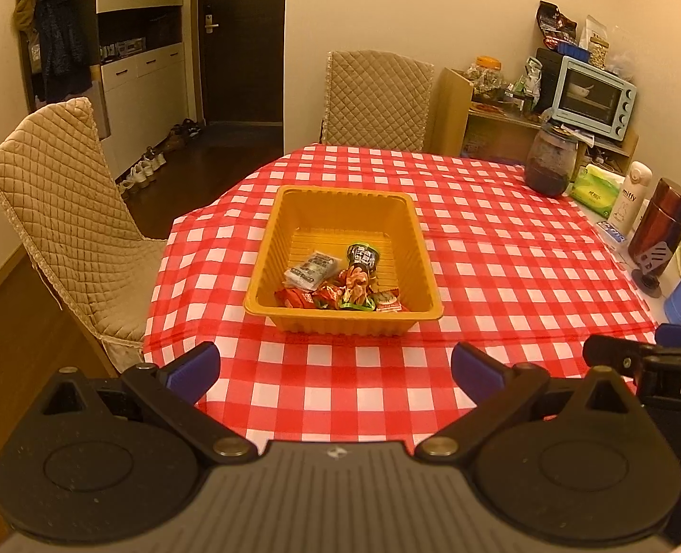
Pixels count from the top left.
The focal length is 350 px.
What's the z-distance of pixel [427, 347] from the camera in meters? Tell me briefly. 0.42 metres or so.
Estimate the distance from the camera to pixel [221, 3]. [meters] Tell me briefly. Looks like 2.35 metres.
What's the depth of pixel [624, 149] in this frame in meters? Tell me briefly. 1.19 metres from the camera.
Find the depth of pixel [388, 56]. [meters] Tell me briefly. 1.20 metres from the camera.
Given pixel [495, 67] and pixel [593, 291], return the one closer to the camera. Tell me briefly. Pixel [593, 291].
Now find how far pixel [624, 149] is from pixel [427, 347]. [meters] Tell me briefly. About 1.61 metres, straight-line.
